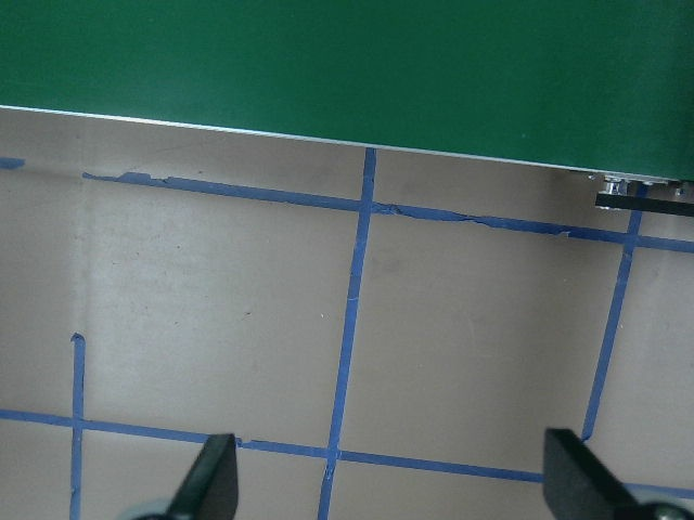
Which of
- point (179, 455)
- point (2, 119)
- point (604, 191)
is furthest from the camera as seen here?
point (179, 455)

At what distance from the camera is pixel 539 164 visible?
35.9cm

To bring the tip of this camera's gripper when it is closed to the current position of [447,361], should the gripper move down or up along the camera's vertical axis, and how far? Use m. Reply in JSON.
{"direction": "down", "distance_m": 0.036}

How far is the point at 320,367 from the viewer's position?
1.524 feet

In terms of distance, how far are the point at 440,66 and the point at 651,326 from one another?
30.5cm

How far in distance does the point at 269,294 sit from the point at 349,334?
0.082 metres

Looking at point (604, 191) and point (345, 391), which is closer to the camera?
point (604, 191)

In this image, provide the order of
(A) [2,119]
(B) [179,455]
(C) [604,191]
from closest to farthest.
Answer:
(C) [604,191] → (A) [2,119] → (B) [179,455]

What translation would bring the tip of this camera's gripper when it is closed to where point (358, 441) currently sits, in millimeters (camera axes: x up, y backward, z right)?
(-116, -317, -6)

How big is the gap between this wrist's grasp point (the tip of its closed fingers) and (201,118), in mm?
280

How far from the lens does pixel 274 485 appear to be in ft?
1.593

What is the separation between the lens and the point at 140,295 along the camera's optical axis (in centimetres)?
45.5

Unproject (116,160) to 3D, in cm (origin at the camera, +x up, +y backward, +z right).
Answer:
(8.3, -43.5, -20.6)

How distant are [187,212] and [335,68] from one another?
186 millimetres

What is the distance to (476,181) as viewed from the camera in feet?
1.421

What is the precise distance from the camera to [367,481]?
0.483 meters

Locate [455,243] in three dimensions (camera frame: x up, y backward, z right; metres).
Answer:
(0.012, -0.443, 0.090)

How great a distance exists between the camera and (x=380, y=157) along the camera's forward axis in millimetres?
431

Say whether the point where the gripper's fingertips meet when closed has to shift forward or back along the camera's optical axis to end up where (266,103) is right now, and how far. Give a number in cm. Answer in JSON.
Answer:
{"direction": "forward", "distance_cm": 19.6}

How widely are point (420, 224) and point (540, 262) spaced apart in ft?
0.369

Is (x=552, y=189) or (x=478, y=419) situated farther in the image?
(x=478, y=419)

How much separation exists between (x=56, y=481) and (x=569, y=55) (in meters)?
0.588

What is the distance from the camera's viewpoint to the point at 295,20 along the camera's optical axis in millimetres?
348

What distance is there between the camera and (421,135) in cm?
35.7

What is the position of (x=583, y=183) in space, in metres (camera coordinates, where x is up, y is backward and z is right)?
(0.063, -0.432, 0.199)

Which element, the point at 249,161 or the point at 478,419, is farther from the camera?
the point at 478,419

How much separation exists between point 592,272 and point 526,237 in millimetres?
68
